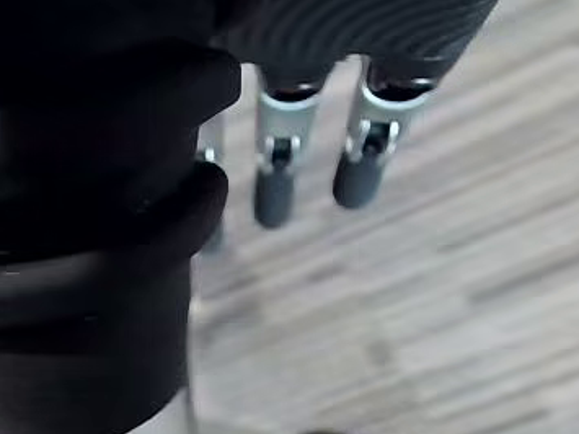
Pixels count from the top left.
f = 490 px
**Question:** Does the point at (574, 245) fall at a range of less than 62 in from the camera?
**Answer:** Yes

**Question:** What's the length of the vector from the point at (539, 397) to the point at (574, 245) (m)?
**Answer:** 0.190 m

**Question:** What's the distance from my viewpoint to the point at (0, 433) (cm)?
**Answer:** 8.0 cm

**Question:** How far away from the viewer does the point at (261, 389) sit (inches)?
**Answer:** 24.0 in

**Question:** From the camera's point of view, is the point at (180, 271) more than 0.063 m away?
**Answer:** Yes

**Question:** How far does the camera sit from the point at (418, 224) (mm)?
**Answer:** 683 mm

